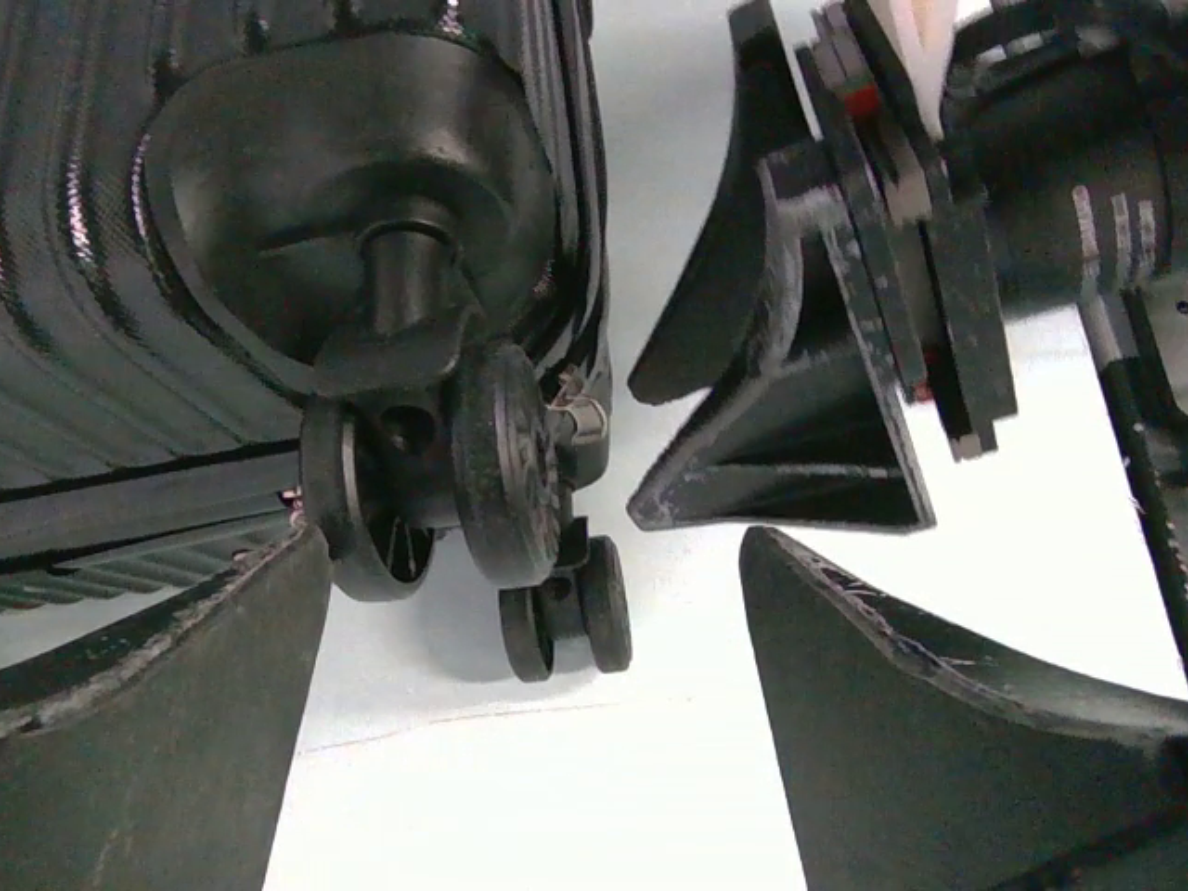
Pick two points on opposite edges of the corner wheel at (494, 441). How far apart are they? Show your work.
True size: about 4.7 cm
Edges: (469, 354), (536, 584)
Size in pixels = sqrt((536 - 469)^2 + (584 - 354)^2) = 240 px
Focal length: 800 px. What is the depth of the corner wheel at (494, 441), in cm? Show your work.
Distance = focal length * true size / size in pixels = 800 * 4.7 / 240 = 15.7 cm
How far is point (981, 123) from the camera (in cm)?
15.7
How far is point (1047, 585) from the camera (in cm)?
30.6
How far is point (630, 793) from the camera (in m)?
0.305
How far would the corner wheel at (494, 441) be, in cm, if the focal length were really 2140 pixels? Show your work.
Distance = focal length * true size / size in pixels = 2140 * 4.7 / 240 = 41.9 cm
